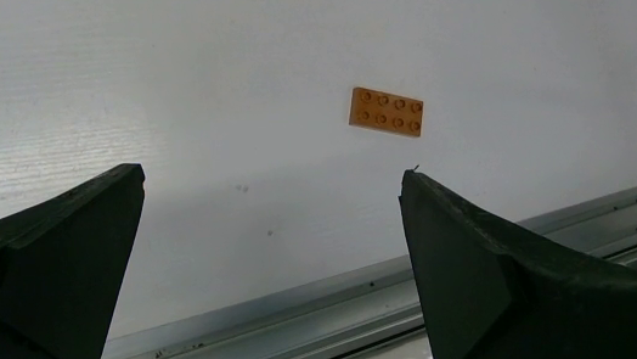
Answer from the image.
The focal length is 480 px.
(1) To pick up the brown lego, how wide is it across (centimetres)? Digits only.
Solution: 3.1
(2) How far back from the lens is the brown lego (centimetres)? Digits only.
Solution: 40.1
